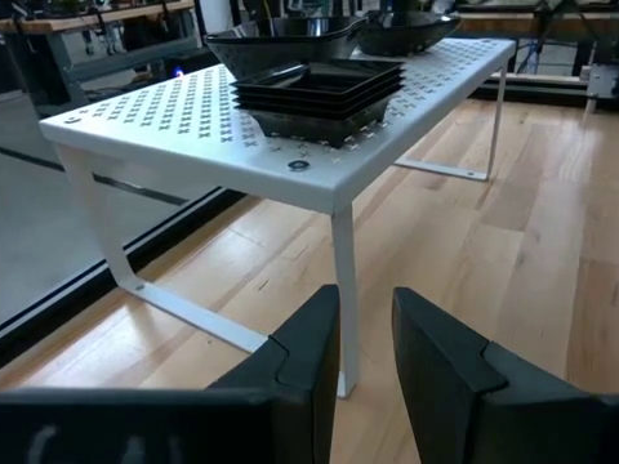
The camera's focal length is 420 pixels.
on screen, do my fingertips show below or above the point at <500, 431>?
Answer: In the frame, the fingertips are above the point at <500, 431>.
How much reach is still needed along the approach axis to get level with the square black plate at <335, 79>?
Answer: I'd say 6.0 inches.
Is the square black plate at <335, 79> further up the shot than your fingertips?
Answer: Yes.
